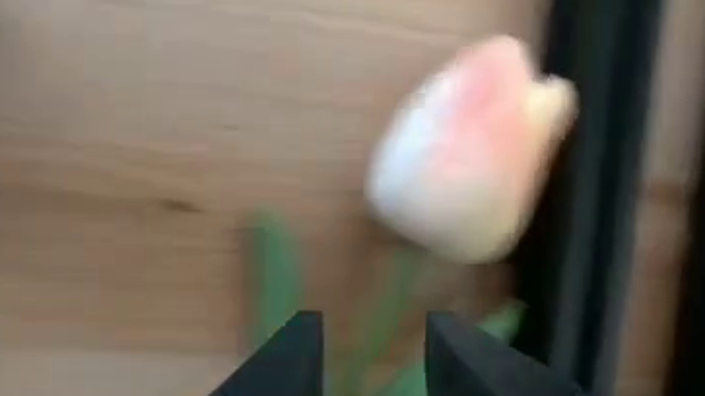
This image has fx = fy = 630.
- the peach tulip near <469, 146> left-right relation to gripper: Right.
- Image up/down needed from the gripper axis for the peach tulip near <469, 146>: Up.
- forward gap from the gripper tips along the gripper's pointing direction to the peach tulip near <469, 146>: 2.6 centimeters.
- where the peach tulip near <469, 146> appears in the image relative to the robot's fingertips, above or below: Above.
